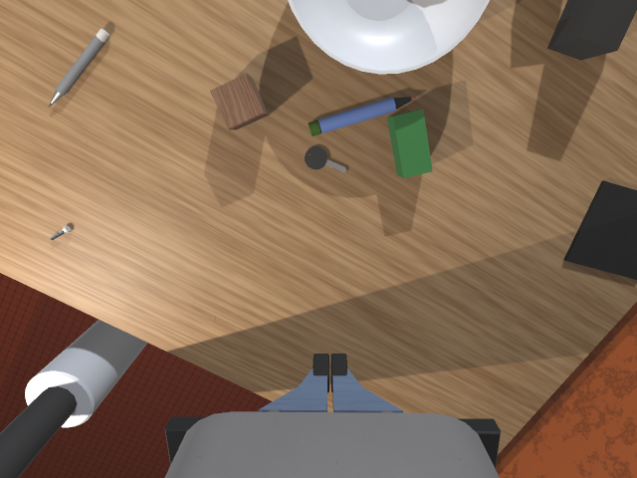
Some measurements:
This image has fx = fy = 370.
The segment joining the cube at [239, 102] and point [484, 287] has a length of 37 centimeters.
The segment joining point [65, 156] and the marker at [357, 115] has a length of 33 centimeters.
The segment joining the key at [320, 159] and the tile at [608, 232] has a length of 36 centimeters.
